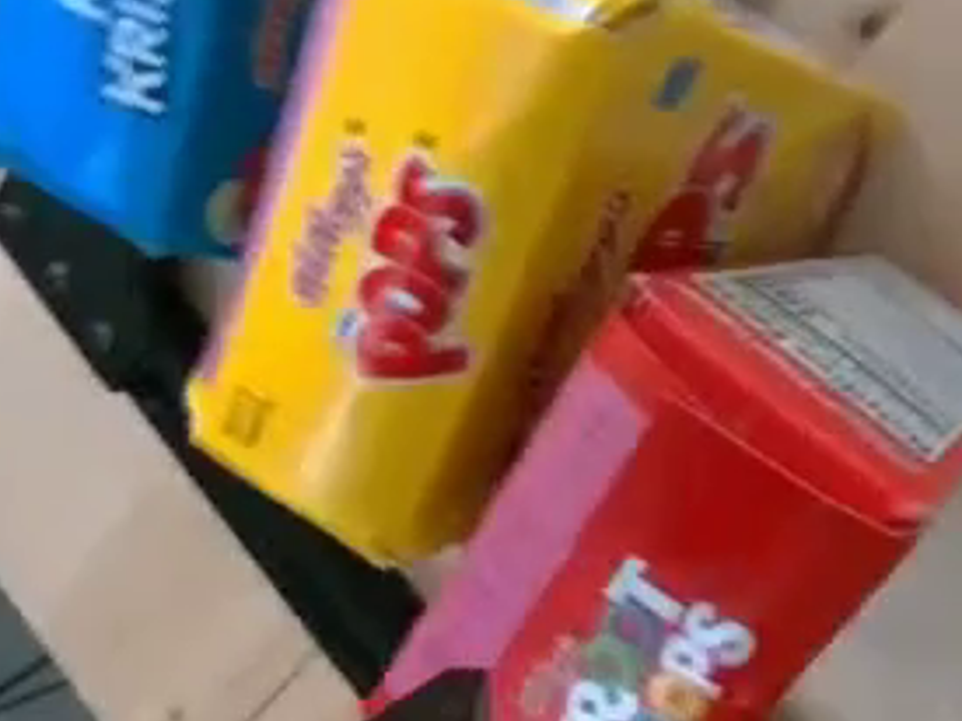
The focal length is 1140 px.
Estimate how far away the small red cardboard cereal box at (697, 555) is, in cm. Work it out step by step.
Actual span ≈ 4.0 cm
Opposite edges: (537, 429), (820, 652)
Span in the image = √((820 − 537)² + (652 − 429)²) = 360 px
Depth = focal length × actual span ÷ span in the image = 1140 × 4.0 ÷ 360 = 12.7 cm
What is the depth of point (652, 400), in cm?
12.0
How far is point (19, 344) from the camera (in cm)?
32.9
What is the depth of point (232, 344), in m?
0.135
